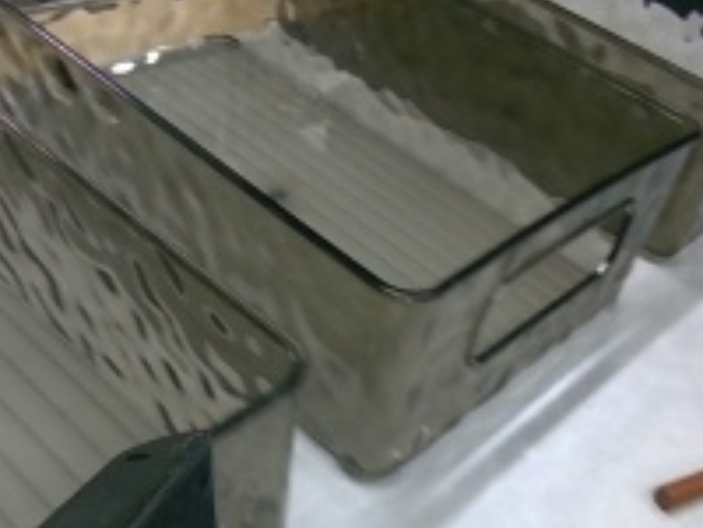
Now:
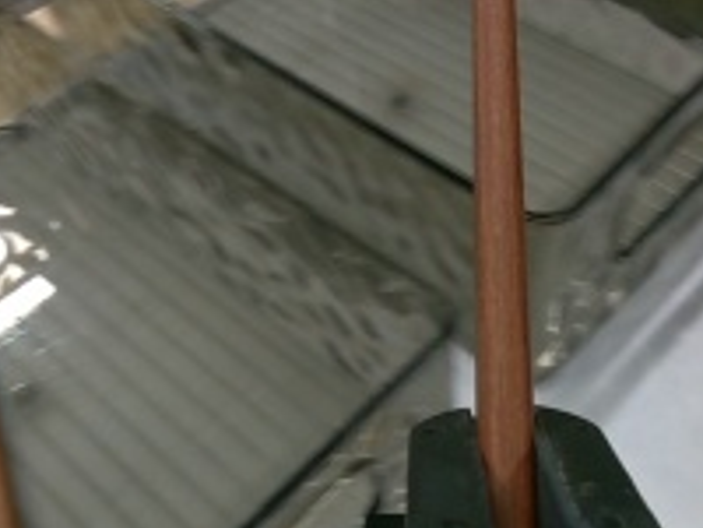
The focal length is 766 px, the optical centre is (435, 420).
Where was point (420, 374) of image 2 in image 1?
[247, 426]
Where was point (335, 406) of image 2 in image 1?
hidden
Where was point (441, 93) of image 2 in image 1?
[318, 197]
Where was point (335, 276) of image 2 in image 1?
[179, 324]
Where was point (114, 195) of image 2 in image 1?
out of view
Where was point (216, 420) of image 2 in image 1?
[12, 473]
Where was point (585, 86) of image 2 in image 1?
[456, 217]
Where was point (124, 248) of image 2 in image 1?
out of view
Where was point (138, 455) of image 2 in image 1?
out of view
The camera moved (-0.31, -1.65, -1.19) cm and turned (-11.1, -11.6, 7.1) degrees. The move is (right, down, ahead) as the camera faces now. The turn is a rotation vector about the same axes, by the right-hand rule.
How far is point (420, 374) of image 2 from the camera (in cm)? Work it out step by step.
Match in image 1: (247, 426)
Lens distortion: small
Corrected for the turn = (247, 426) rotated by (11.1, 11.6, -7.1) degrees = (397, 291)
Disparity in y = 291 - 374 = -83 px
Pixels from centre = 291 - 420 = -129 px
Depth = (focal length * move down - pixels from centre * move ahead) / disparity = (766 * (-1.65) - (-129) * (-1.19)) / (-83) = (-1263.9 - 153.51) / (-83) = -1417.41 / (-83) = 17.1 cm
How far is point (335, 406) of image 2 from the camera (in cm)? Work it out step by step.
Match in image 1: hidden, so can't triangulate
Depth: about 24.2 cm
